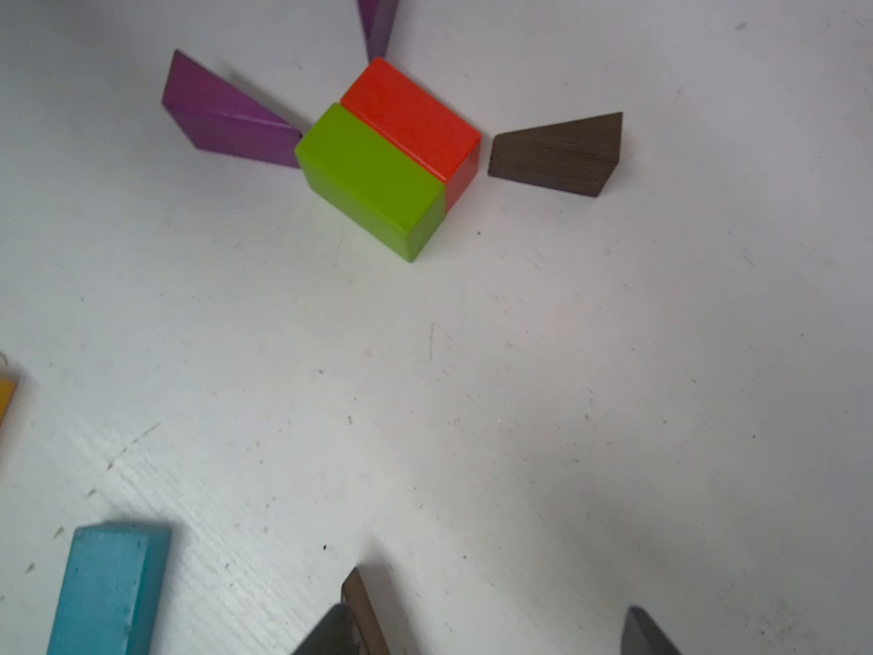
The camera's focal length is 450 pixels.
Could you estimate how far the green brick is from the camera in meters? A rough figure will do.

0.19

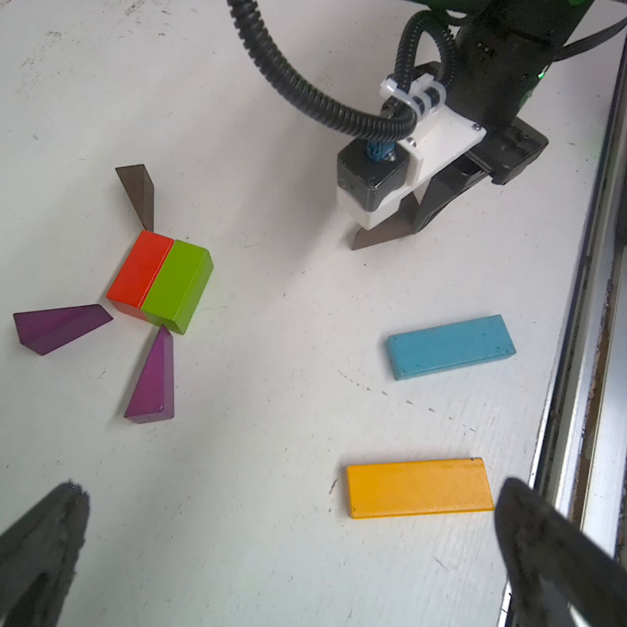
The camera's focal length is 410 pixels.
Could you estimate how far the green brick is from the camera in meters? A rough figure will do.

0.31

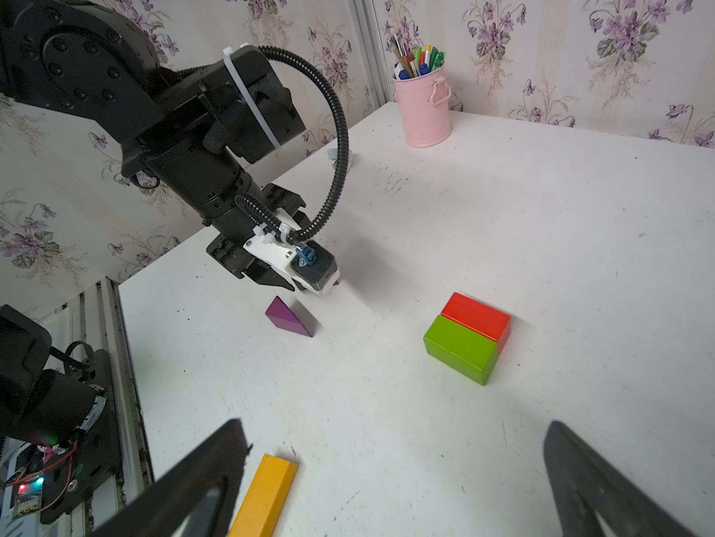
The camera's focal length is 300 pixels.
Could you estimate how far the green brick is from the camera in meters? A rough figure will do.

0.27

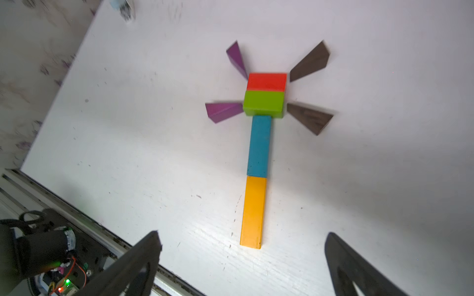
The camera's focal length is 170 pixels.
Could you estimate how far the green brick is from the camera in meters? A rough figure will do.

0.25

